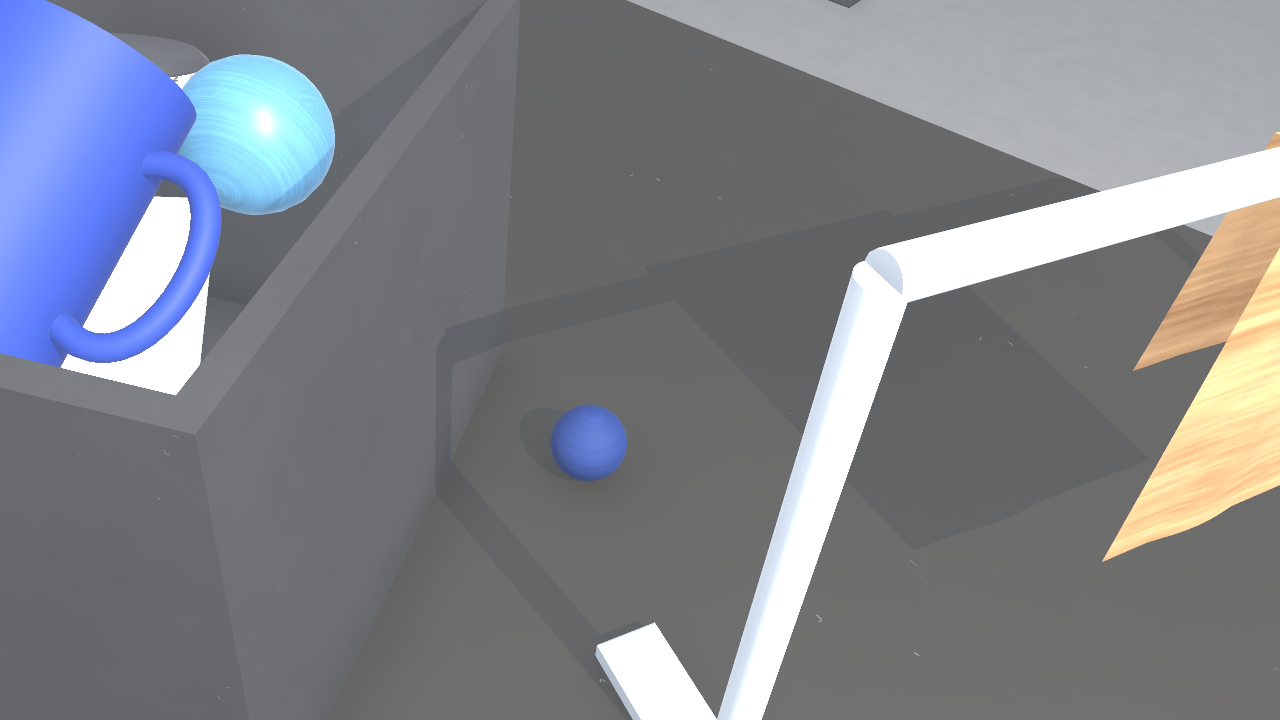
(1) does the camera sit more than 100 centimetres from the point at (658, 503)
Solution: No.
(2) How far off is the mug seen at (87, 183) from the ball seen at (258, 133)? Roughly is fine.
Solution: Looks like 9 centimetres.
(3) Depth of the mug seen at (87, 183) from the viewer? Roughly is fine.
Solution: It's about 37 centimetres away.
(4) From where this photo was taken, how far away is the ball seen at (258, 133)? Roughly is fine.
Solution: Its depth is about 45 centimetres.
(5) So is the point at (777, 663) further from the camera than 30 centimetres, would you say?
Solution: Yes.
(6) If you measured straight from the point at (894, 527) to the point at (292, 33) with a ruler, what would you get? Roughly is fine.
Solution: Just about 39 centimetres.
